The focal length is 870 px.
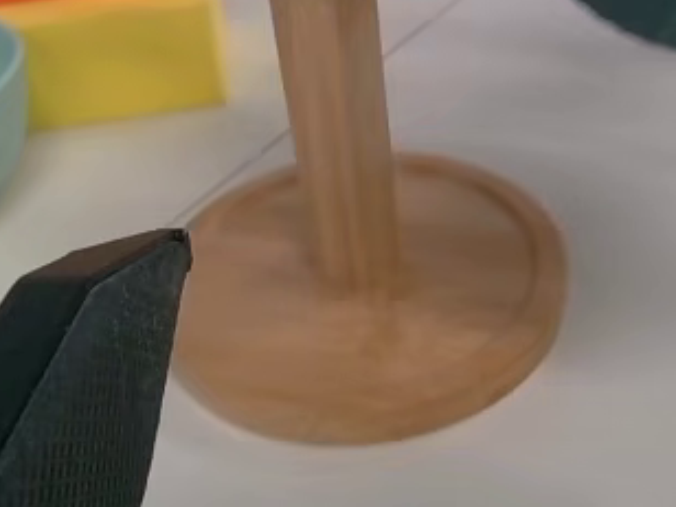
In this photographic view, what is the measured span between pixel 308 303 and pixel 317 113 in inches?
2.46

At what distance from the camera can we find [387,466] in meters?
0.23

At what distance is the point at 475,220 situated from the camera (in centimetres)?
28.5

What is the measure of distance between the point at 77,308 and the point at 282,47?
0.15 metres

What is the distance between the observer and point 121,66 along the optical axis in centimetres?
37.1

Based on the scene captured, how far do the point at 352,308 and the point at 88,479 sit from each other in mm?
184

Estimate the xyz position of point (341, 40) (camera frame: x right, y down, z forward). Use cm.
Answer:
(0.1, -5.3, 21.4)

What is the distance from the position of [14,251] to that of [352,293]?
0.13 meters

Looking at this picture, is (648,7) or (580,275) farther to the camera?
(580,275)

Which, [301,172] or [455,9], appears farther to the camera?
[455,9]

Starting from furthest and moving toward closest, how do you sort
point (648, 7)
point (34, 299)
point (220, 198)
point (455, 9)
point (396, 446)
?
point (455, 9) → point (220, 198) → point (396, 446) → point (648, 7) → point (34, 299)

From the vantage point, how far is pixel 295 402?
0.786 feet

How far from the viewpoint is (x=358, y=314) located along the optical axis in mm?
255

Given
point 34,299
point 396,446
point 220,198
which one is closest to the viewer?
point 34,299

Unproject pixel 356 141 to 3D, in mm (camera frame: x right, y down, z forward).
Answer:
(5, -30, 232)

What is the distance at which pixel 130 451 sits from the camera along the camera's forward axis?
83 millimetres

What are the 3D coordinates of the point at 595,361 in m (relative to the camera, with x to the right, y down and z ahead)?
(0.076, 0.032, 0.251)

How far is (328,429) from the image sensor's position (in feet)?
0.77

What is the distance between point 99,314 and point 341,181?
16.3 cm

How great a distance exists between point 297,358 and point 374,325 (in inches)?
0.95

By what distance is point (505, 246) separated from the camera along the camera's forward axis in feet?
0.90

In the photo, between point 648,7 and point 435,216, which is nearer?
point 648,7

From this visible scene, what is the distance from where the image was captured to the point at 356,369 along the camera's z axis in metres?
0.24
